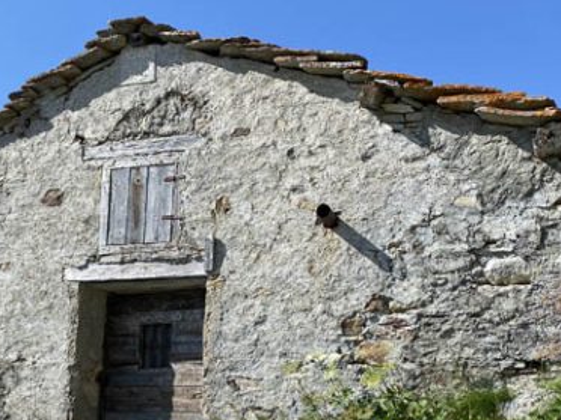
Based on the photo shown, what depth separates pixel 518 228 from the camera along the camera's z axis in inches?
306

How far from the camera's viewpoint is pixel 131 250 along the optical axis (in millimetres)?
8697

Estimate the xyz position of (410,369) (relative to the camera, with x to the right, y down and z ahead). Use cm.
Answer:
(105, 130, 769)

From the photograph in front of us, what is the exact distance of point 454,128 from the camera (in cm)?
814

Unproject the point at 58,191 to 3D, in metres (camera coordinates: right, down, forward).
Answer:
(-2.20, -0.19, 9.17)

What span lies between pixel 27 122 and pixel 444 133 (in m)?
4.21

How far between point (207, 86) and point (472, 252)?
2.98 m

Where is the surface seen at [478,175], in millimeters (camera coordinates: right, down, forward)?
(1613, -274, 7968)

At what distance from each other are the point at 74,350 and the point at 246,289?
1.73 meters

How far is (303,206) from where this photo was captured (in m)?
8.35

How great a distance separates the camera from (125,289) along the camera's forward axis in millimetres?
8999

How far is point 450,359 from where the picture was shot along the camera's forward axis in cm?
764

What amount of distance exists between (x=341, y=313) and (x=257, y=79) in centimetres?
239

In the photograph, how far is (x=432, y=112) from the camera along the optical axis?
27.0 feet

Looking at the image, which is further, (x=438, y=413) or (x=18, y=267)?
(x=18, y=267)

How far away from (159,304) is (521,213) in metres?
3.46

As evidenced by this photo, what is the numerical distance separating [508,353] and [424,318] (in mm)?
710

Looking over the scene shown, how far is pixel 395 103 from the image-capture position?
328 inches

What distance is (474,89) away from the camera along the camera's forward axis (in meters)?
8.35

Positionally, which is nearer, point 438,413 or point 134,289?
point 438,413
